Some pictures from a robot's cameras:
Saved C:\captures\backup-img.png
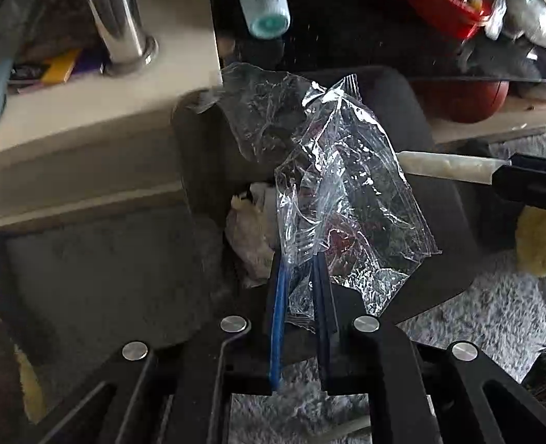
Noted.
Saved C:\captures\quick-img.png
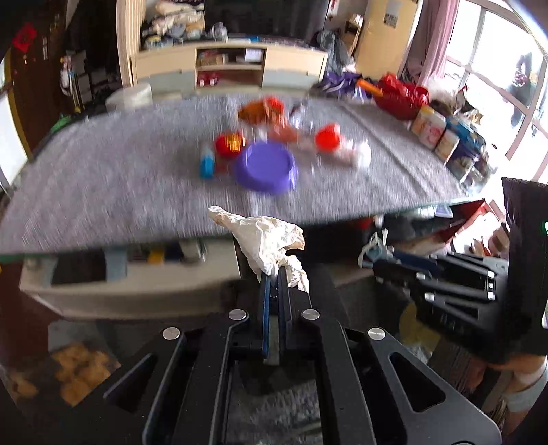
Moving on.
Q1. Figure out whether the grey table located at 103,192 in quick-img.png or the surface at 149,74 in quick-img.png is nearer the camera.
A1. That would be the grey table located at 103,192 in quick-img.png.

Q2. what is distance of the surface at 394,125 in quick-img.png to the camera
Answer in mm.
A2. That's 494mm.

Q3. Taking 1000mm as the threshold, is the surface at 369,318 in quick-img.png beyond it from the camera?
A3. no

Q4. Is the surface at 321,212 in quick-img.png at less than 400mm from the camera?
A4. yes

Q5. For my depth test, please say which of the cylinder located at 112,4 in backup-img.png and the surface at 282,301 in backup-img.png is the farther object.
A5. The farther one is the cylinder located at 112,4 in backup-img.png.

